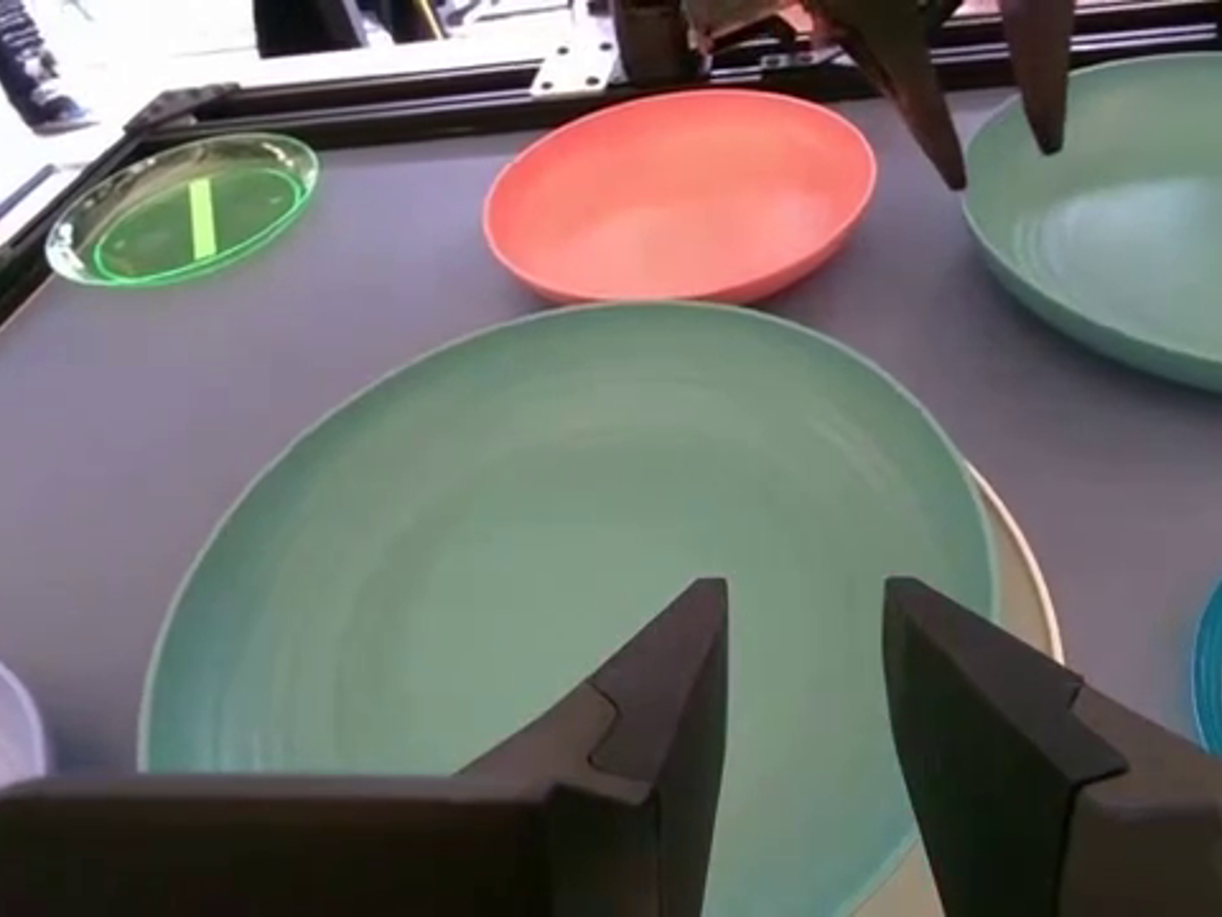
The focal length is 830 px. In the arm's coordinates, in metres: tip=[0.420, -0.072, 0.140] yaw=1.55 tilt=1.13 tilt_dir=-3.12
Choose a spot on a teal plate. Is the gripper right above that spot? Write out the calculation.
Teal plate: pixel (625, 449)
Spot straight below the gripper: below the picture
Error right in the picture ≈ -0.061 m
Error up in the picture ≈ 0.165 m
Picture right, in the arm's axes = (cos(yaw), sin(yaw)) = (cos(1.55), sin(1.55)) = (0.021, 1.000)
Picture up, in the arm's axes = (-sin(yaw), cos(yaw)) = (-1.000, 0.021)
Move = error right * picture right + error up * picture up = -0.061 * (0.021, 1.000) + 0.165 * (-1.000, 0.021) = (-0.166, -0.058) m
Target = tip + move = (0.420, -0.072) + (-0.166, -0.058) = (0.254, -0.130) m
Length of the move = sqrt((-0.166)^2 + (-0.058)^2) = 0.176 m
Lined up (within 0.02 m)? 0.176 >= 0.02, so no
